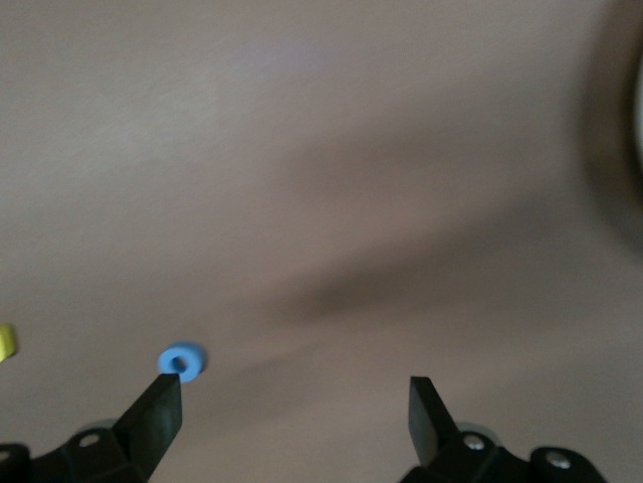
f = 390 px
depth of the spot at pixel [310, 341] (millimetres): 237
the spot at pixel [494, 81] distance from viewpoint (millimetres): 194
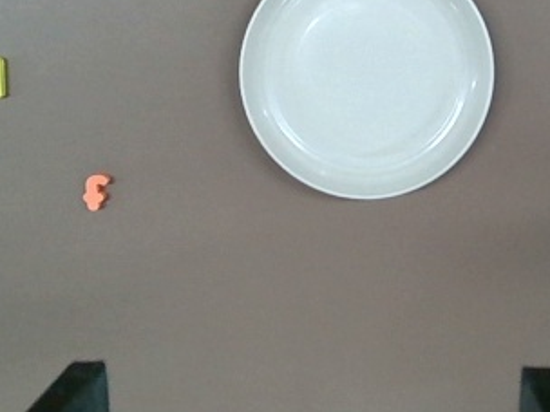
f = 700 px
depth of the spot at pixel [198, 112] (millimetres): 583
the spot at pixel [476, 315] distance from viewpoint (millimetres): 602
